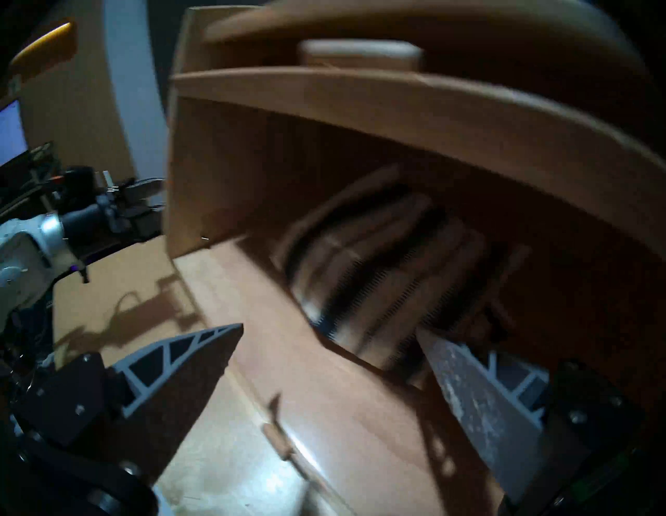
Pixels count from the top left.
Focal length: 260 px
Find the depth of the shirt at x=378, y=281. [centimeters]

roughly 16.3cm

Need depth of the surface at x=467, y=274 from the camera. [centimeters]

roughly 15.7cm

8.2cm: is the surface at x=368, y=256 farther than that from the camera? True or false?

true

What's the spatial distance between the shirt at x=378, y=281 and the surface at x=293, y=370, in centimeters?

roughly 8.5cm

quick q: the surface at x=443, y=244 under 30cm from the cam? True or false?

true

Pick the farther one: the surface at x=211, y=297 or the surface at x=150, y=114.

the surface at x=150, y=114

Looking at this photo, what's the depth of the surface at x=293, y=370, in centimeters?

roughly 17.1cm

